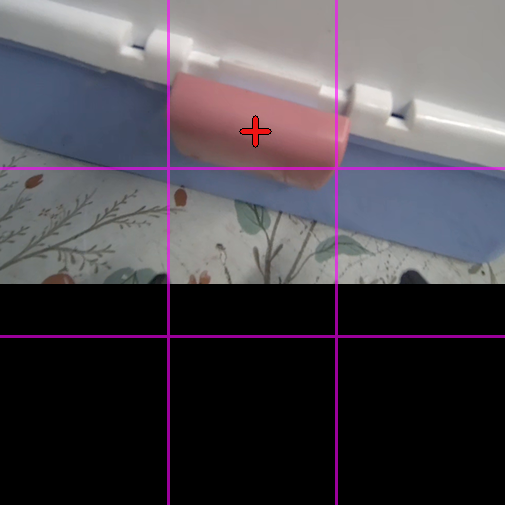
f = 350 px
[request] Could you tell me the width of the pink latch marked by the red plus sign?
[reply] 2.4cm
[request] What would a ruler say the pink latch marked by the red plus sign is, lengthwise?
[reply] 5.1cm
